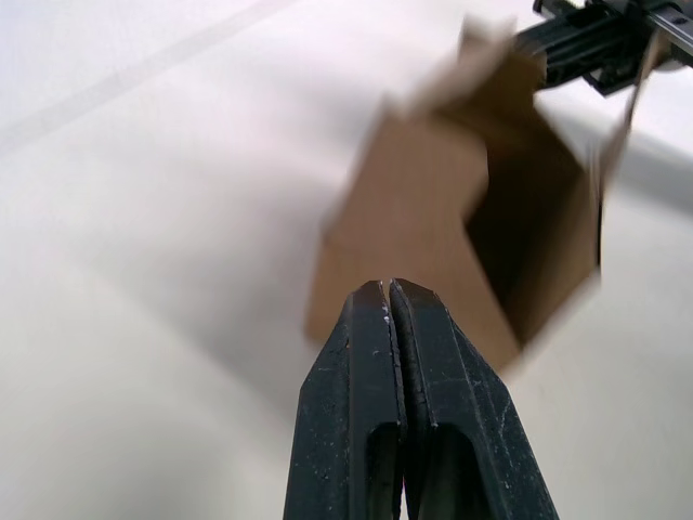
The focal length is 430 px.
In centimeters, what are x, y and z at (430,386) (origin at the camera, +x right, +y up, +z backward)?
(1.2, -1.8, -6.0)

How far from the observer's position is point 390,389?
6.1 centimetres

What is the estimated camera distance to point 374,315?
0.241ft

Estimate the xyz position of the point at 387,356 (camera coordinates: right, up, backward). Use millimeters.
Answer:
(6, -15, -66)

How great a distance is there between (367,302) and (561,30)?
0.193 metres

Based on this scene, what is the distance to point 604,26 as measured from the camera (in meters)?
0.194

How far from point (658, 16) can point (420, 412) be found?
221 mm

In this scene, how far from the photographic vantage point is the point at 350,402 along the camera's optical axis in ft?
0.198

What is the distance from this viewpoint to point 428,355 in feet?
0.210

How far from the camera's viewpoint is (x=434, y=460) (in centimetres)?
5.9

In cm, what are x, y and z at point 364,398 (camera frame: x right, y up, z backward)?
(0.2, -2.0, -6.1)

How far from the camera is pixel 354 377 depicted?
2.48 inches

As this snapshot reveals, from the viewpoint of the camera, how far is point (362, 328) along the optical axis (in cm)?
7.1

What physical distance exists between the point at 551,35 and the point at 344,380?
0.206 m

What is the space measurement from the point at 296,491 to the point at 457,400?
24 millimetres

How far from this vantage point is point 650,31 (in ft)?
0.624
